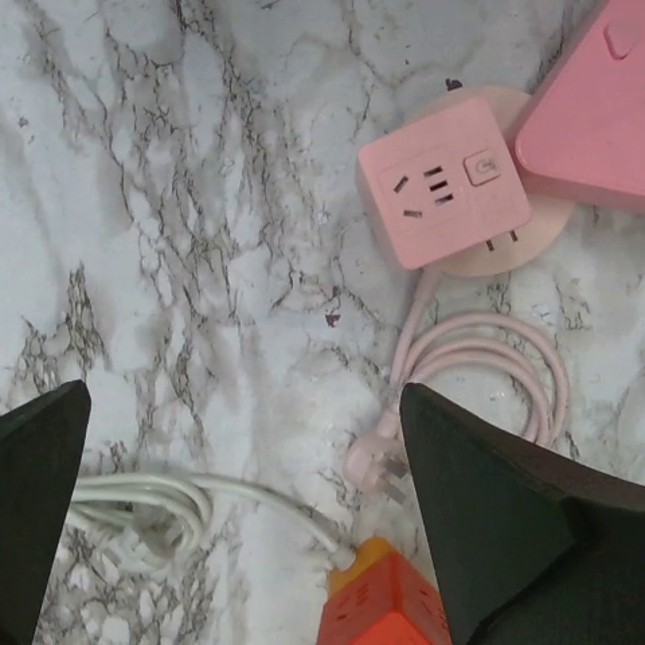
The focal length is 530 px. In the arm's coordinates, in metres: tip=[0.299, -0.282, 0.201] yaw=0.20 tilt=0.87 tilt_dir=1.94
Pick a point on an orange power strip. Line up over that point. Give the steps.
Orange power strip: pixel (384, 598)
Spot straight below the gripper: (314, 352)
Offset right in the picture: about 0.043 m
Offset up in the picture: about -0.115 m
Picture right, in the arm's axes = (cos(yaw), sin(yaw)) = (cos(0.20), sin(0.20)) = (0.980, 0.199)
Picture up, in the arm's axes = (-sin(yaw), cos(yaw)) = (-0.199, 0.980)
Move = offset right * picture right + offset up * picture up = 0.043 * (0.980, 0.199) + (-0.115) * (-0.199, 0.980) = (0.065, -0.104) m
Target = tip + move = (0.299, -0.282) + (0.065, -0.104) = (0.364, -0.386) m
Length of the move = sqrt(0.065^2 + (-0.104)^2) = 0.123 m
Lined up before moving (within 0.02 m)? 0.123 >= 0.02, so no
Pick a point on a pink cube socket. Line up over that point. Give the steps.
Pink cube socket: pixel (445, 199)
Spot straight below the gripper: (314, 352)
Offset right in the picture: about 0.067 m
Offset up in the picture: about 0.072 m
Picture right, in the arm's axes = (cos(yaw), sin(yaw)) = (cos(0.20), sin(0.20)) = (0.980, 0.199)
Picture up, in the arm's axes = (-sin(yaw), cos(yaw)) = (-0.199, 0.980)
Move = offset right * picture right + offset up * picture up = 0.067 * (0.980, 0.199) + 0.072 * (-0.199, 0.980) = (0.051, 0.084) m
Target = tip + move = (0.299, -0.282) + (0.051, 0.084) = (0.350, -0.198) m
Length of the move = sqrt(0.051^2 + 0.084^2) = 0.098 m
Lined up before moving (within 0.02 m)? 0.098 >= 0.02, so no
